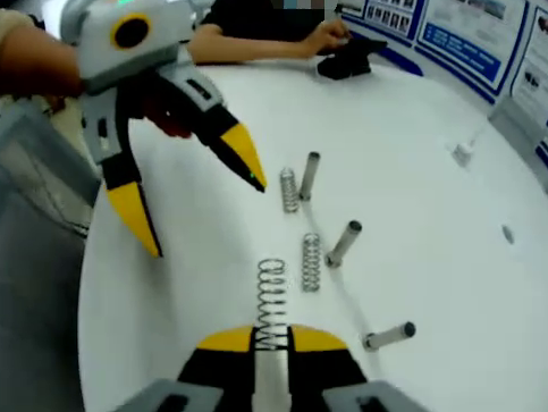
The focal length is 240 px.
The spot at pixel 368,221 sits 24.2 cm from the camera.
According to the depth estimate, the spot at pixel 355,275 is 20.2 cm from the camera.
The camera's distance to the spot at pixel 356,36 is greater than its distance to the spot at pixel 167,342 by 269.5 cm.
